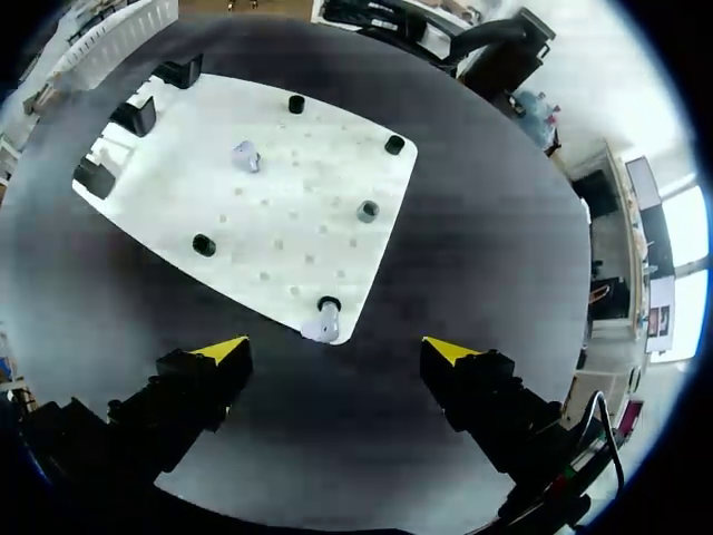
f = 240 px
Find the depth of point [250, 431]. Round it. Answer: 12 cm
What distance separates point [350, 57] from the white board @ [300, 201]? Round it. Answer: 19 cm
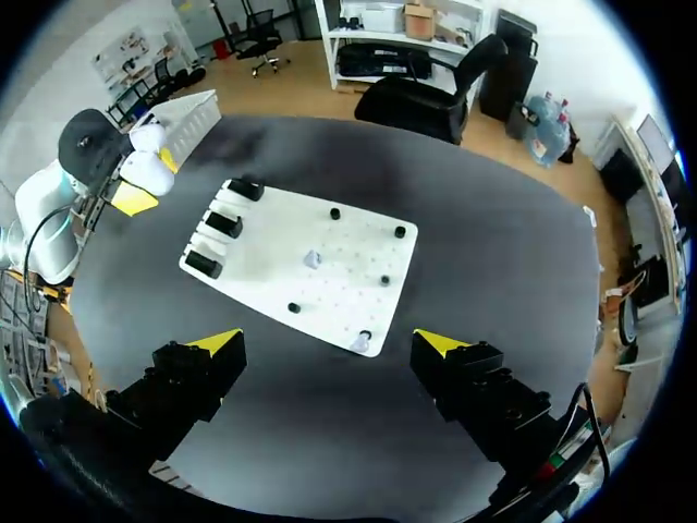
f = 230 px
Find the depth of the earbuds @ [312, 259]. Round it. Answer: 23 cm
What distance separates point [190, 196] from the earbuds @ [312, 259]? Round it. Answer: 29 cm
